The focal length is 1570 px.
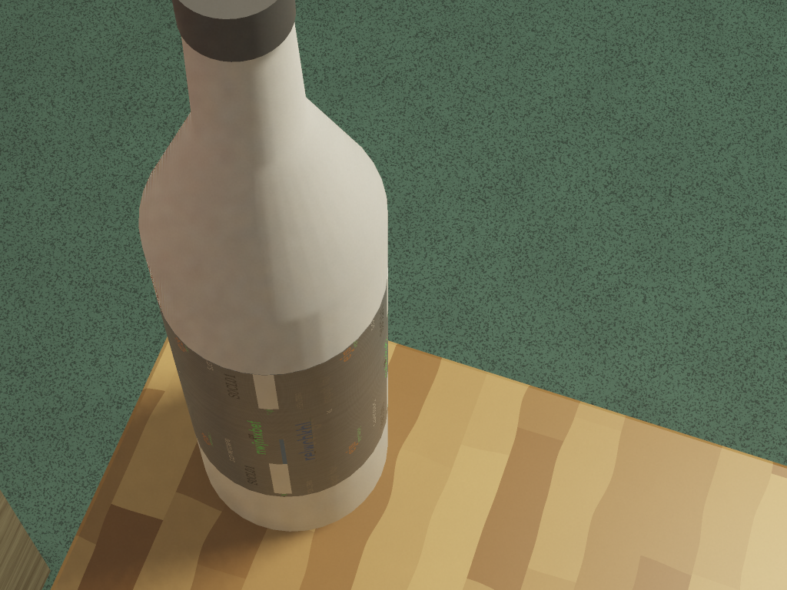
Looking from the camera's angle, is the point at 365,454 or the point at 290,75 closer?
the point at 290,75

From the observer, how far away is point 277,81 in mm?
398

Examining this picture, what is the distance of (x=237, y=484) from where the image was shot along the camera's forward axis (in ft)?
1.95

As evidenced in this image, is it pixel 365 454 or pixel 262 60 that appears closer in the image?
pixel 262 60

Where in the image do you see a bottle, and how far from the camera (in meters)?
[270, 274], 0.449 meters

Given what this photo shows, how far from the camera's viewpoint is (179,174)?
44.2cm

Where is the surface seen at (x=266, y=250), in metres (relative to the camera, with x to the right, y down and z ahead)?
(-0.036, -0.013, 0.443)

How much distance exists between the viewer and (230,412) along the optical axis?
1.727ft

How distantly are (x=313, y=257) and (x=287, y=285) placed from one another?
0.01 m

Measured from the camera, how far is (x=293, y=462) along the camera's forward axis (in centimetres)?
56.0

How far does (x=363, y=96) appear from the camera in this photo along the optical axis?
5.009ft

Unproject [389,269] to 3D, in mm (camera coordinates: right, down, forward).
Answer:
(-4, -24, 1438)

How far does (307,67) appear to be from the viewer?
154.3cm

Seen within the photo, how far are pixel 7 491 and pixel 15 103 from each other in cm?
40.1

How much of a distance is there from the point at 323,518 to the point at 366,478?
0.02 meters

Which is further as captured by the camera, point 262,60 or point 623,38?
point 623,38

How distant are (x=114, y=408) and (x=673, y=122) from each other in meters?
0.60

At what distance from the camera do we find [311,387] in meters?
0.51
